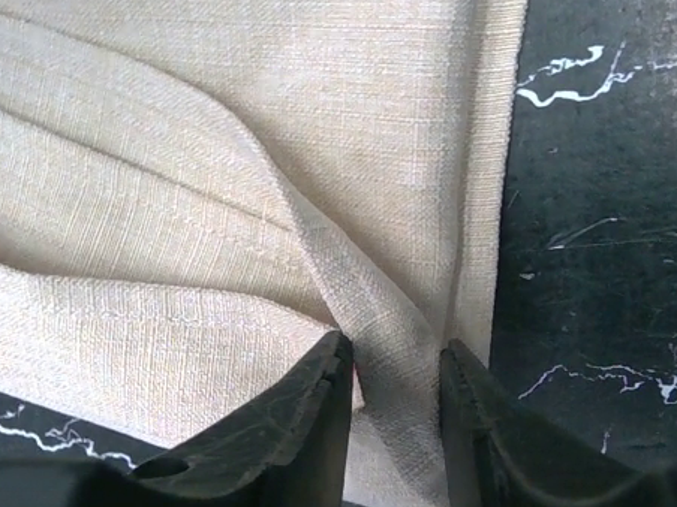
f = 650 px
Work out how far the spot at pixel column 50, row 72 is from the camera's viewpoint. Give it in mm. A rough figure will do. About 181mm from the camera.
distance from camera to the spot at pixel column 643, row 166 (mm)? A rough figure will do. Somewhere near 149mm.
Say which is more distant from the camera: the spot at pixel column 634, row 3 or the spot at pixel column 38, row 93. Looks like the spot at pixel column 38, row 93.
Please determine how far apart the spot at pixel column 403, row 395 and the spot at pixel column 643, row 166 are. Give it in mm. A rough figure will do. My estimate is 80mm.
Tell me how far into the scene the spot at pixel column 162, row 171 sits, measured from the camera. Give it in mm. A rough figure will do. Roughly 178mm from the viewpoint.
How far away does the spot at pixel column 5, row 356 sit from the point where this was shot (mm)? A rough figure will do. Roughly 197mm from the viewpoint.
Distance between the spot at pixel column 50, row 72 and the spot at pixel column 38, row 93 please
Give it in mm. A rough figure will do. They're about 7mm apart.
